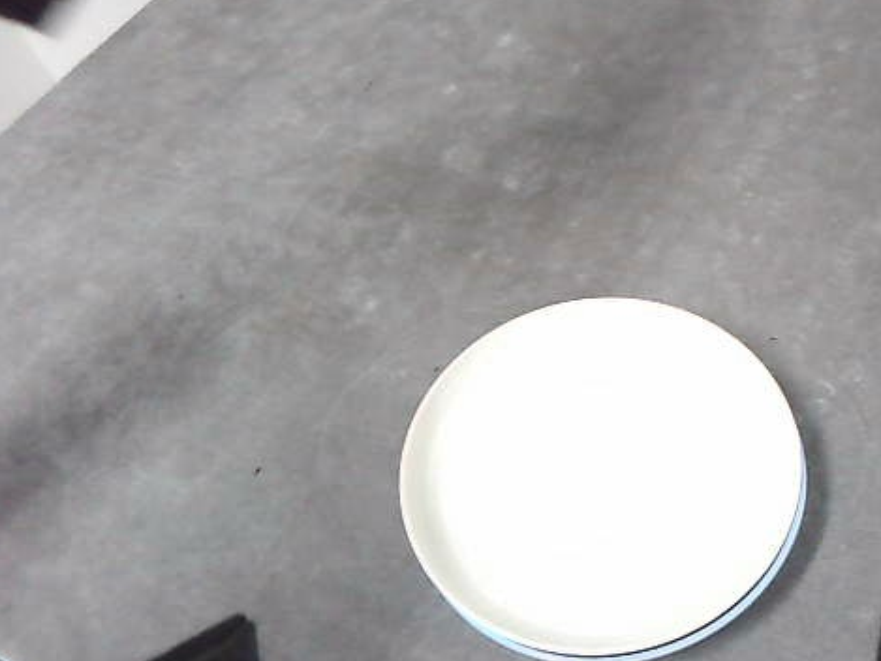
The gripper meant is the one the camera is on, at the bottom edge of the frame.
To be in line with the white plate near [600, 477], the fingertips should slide 0.7 inches right.
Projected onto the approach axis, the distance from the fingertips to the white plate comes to 12.3 inches.
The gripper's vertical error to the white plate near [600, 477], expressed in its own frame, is 4.5 inches down.
